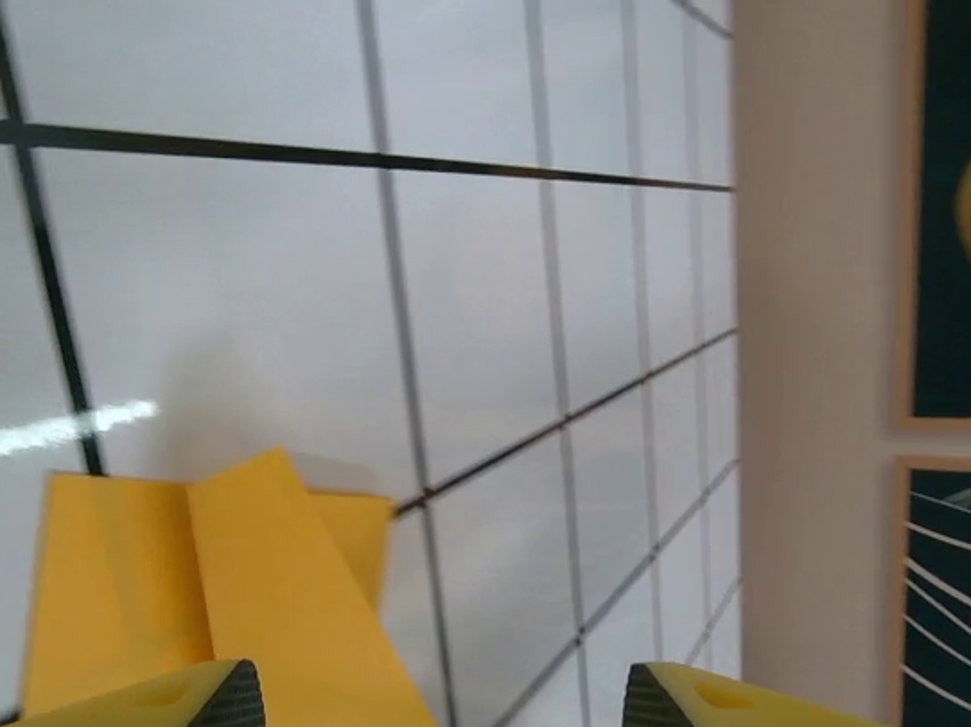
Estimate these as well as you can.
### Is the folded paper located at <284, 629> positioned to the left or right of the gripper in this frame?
Left.

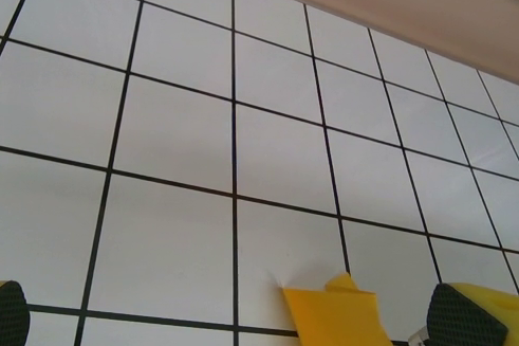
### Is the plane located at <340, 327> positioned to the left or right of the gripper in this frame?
Right.

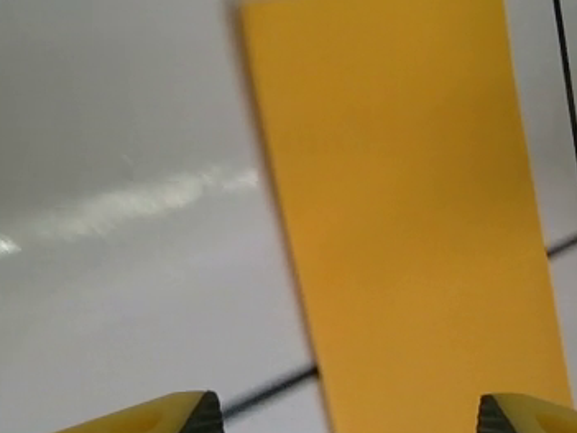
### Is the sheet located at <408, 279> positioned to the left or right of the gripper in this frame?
Right.

